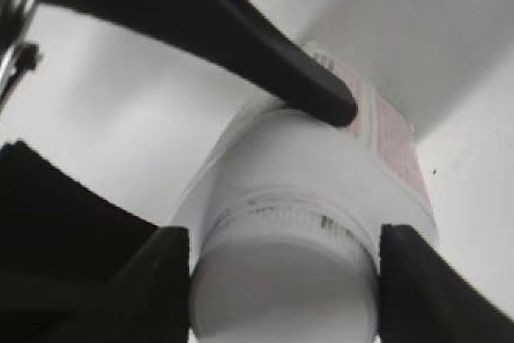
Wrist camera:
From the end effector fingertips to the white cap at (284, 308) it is 1.4 centimetres.
